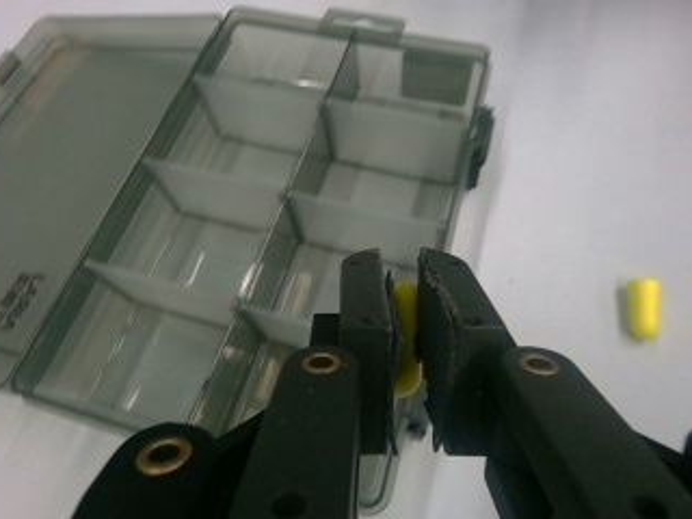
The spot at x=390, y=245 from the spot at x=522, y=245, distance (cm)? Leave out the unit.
7
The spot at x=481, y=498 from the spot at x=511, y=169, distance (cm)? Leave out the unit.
15
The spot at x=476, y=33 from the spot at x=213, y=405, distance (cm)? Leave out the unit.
25
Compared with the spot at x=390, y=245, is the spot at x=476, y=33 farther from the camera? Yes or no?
yes
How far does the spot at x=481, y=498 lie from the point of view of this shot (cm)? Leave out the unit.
17
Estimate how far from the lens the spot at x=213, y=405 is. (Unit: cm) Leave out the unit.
16
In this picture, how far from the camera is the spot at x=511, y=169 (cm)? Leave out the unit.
23
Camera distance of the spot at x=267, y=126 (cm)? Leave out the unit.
23
